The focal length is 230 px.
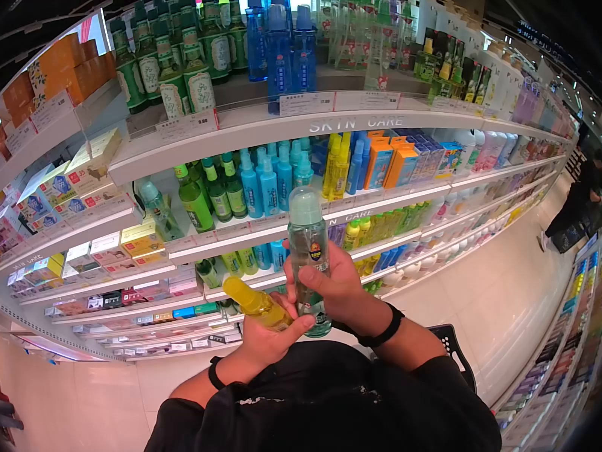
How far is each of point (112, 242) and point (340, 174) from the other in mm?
563

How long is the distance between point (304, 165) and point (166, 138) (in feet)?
0.89

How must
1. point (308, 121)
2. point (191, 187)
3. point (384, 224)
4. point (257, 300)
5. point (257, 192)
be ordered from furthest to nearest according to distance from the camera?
point (384, 224), point (257, 192), point (191, 187), point (308, 121), point (257, 300)

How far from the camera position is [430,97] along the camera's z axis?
0.42 metres

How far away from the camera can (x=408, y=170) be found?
1.875ft

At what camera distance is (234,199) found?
513mm

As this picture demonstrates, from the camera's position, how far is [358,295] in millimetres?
254

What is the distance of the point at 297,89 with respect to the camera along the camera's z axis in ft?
1.06

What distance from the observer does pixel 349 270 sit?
10.40 inches

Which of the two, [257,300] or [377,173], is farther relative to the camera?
[377,173]

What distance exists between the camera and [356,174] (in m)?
0.58

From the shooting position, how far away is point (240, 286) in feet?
0.63

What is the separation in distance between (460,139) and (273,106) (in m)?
0.63

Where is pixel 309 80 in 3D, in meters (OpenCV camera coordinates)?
(0.017, -0.231, 0.317)

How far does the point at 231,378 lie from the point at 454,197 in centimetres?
99.6

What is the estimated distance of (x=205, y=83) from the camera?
26.0 cm

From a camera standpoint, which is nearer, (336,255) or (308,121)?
(336,255)

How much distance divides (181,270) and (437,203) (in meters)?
0.98

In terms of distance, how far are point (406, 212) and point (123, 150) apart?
2.773 feet

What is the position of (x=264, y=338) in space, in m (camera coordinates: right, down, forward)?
(-0.044, 0.140, 0.264)

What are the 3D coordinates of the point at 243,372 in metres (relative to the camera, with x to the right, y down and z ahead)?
(-0.078, 0.208, 0.274)

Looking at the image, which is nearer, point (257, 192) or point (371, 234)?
point (257, 192)

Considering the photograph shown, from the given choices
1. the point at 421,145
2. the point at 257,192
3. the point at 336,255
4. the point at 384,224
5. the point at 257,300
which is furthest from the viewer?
the point at 384,224
